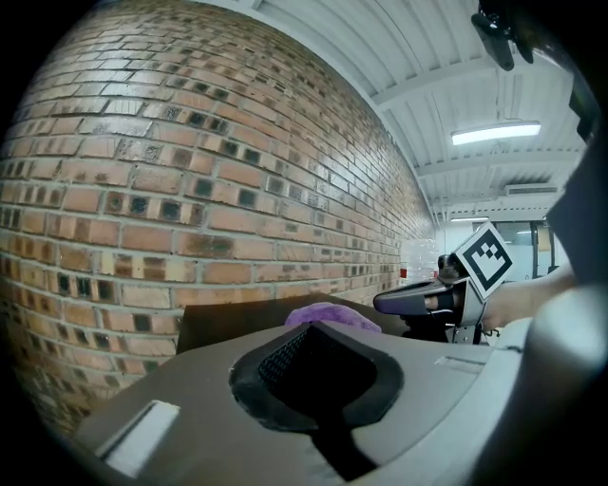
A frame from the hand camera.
Of the cloth at (328, 314) and the spot at pixel (284, 295), the one with the larger depth is the spot at pixel (284, 295).
Of the spot at pixel (338, 315) and the spot at pixel (351, 293), the one with the larger depth is the spot at pixel (351, 293).
Of the spot at pixel (420, 155) and the spot at pixel (349, 186), the one with the larger depth is the spot at pixel (420, 155).
Of the spot at pixel (353, 146) and the spot at pixel (219, 183), the one with the larger depth is the spot at pixel (353, 146).
Measured in 3D, the distance from the cloth at (328, 314) to the spot at pixel (338, 315) is 1.3 centimetres.
